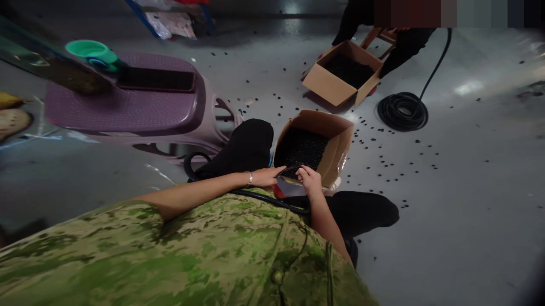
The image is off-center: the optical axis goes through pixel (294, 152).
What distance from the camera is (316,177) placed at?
41.7cm

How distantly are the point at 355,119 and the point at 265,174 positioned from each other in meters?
0.990

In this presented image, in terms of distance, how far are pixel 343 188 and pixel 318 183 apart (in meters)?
0.589

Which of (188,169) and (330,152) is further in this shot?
(330,152)

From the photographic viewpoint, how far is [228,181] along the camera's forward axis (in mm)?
305

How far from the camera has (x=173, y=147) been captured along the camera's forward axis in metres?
0.783

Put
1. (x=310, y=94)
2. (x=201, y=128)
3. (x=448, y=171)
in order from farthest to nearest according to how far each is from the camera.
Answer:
(x=448, y=171)
(x=310, y=94)
(x=201, y=128)

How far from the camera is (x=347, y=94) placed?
852 mm

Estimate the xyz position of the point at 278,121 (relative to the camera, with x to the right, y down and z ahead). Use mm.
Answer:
(-109, -276, 899)

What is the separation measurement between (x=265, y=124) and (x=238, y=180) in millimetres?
281

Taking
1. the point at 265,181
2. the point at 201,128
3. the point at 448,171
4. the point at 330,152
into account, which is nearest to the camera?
the point at 265,181

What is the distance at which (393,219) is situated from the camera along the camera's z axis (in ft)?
1.350

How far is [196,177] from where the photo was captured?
355 mm

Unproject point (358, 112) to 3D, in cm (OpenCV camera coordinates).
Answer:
(50.5, -42.8, 106.9)

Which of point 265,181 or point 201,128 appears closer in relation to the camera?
point 265,181

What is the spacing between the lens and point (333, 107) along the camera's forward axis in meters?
1.035

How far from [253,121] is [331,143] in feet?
1.622

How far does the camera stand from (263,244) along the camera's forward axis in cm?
14.6

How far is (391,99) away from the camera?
107.7 centimetres

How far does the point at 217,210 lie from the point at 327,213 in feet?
0.874

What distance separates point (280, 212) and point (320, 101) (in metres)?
1.017

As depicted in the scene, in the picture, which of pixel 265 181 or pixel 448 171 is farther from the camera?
pixel 448 171

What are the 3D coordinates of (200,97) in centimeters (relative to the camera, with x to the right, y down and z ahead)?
(-27.3, -21.2, 39.2)
